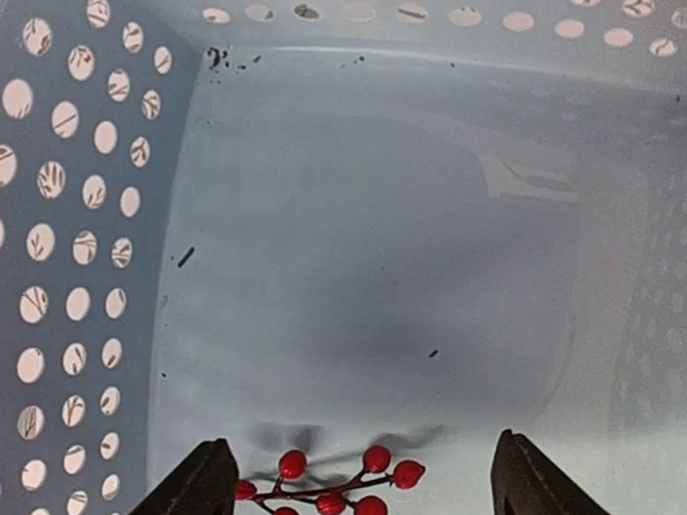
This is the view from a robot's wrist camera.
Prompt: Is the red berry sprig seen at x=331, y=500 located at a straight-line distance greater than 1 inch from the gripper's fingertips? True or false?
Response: True.

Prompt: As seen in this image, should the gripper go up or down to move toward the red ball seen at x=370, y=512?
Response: Down.

